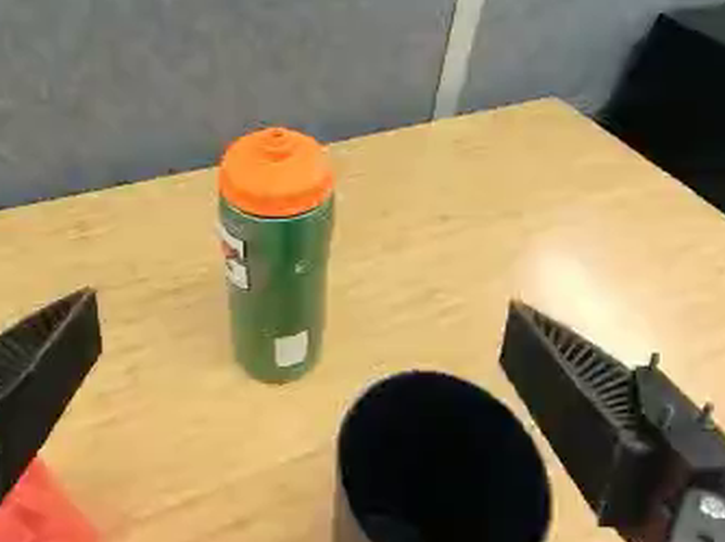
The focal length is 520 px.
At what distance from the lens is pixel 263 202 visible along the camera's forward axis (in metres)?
0.288

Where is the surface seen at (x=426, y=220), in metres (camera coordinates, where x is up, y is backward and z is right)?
(0.059, -0.584, 0.069)

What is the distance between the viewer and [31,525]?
10.21 inches

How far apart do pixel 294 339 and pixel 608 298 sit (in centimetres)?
32.6

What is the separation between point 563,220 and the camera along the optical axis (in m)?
0.610

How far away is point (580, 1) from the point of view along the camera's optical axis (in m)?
0.718

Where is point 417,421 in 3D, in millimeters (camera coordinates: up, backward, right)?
(-77, -289, 27)

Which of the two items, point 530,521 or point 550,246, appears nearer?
point 530,521

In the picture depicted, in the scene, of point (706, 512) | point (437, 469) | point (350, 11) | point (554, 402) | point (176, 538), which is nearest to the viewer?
point (706, 512)

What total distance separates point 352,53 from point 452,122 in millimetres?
186

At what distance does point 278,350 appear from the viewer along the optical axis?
0.393 meters

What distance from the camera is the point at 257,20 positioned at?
0.524 meters

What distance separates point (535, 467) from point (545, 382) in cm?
9.8

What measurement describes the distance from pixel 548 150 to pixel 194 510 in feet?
1.924

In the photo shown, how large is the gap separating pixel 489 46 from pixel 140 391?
0.614 meters

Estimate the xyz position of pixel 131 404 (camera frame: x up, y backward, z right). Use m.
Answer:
(-0.105, -0.408, -0.184)

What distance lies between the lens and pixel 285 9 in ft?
1.738

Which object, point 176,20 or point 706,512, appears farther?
point 176,20

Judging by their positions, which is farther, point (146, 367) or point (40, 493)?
point (146, 367)

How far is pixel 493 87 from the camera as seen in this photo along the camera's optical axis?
30.20 inches

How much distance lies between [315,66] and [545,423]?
0.534m

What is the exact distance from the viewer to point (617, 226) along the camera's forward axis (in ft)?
2.009

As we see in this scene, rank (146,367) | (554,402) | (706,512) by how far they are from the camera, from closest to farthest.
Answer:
(706,512) < (554,402) < (146,367)
